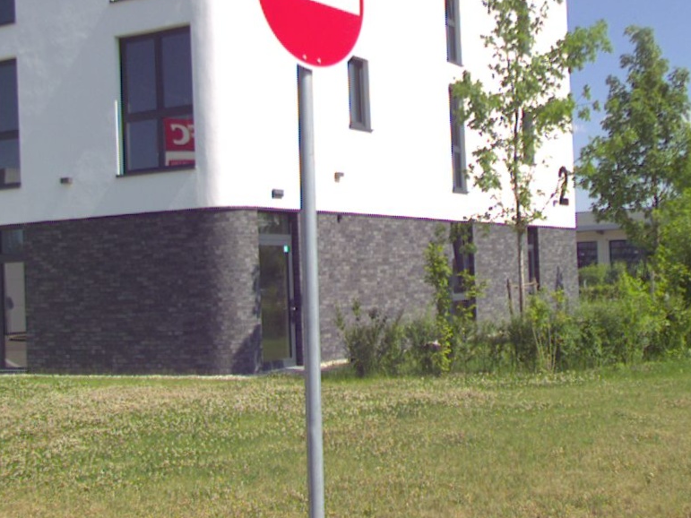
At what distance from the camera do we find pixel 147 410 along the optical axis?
11.0 metres

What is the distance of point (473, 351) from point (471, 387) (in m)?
1.67

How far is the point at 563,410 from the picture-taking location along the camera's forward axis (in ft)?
29.6

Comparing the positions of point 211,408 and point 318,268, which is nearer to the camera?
point 211,408

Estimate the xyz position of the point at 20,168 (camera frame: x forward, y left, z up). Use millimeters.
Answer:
(17411, 6358, 1739)

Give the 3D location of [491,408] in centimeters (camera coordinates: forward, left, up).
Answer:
(938, -153, -151)

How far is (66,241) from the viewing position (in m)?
16.9

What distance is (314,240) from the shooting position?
1723cm

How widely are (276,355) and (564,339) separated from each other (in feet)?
28.3

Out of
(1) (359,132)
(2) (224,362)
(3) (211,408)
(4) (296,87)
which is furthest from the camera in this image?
(1) (359,132)

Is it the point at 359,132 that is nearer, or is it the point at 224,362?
the point at 224,362

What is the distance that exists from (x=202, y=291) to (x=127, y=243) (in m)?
1.84

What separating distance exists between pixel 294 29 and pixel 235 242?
12.5m

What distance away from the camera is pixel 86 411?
10847 millimetres

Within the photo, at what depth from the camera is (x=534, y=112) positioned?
13966 mm

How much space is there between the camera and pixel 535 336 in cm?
1267

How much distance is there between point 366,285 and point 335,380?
5470 millimetres

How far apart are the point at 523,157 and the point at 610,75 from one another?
7.15 meters

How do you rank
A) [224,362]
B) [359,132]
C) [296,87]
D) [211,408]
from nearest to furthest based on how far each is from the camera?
[211,408]
[224,362]
[296,87]
[359,132]

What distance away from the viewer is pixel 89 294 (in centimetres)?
1666

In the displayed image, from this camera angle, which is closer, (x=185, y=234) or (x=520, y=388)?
(x=520, y=388)

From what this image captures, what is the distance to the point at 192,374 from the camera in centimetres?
1561

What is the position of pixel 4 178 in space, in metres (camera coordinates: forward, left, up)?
(18.15, 6.96, 1.58)
